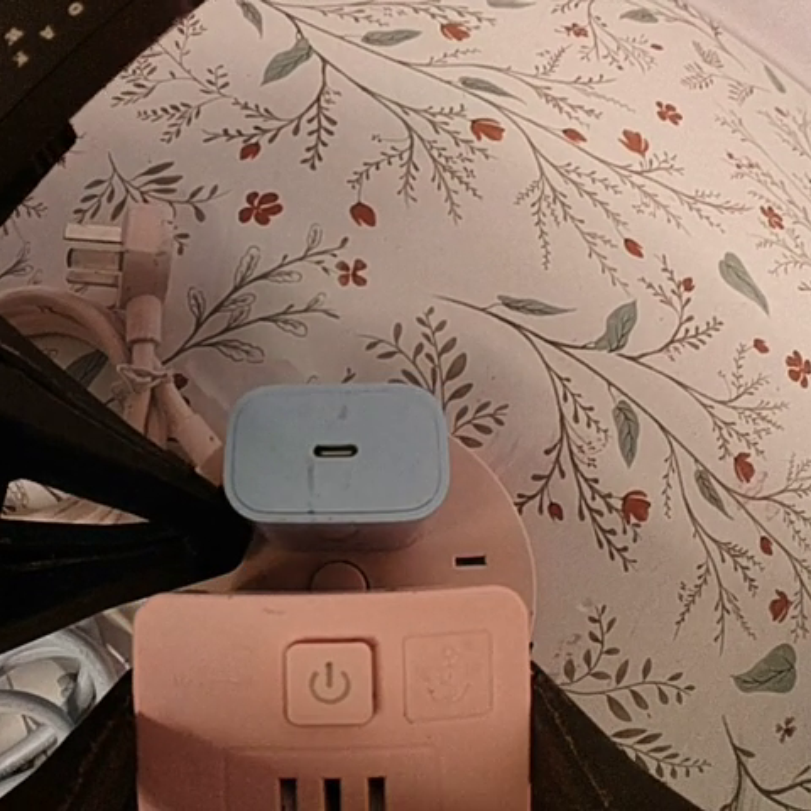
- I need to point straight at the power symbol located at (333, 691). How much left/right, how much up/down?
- 0.0 in left; 0.8 in up
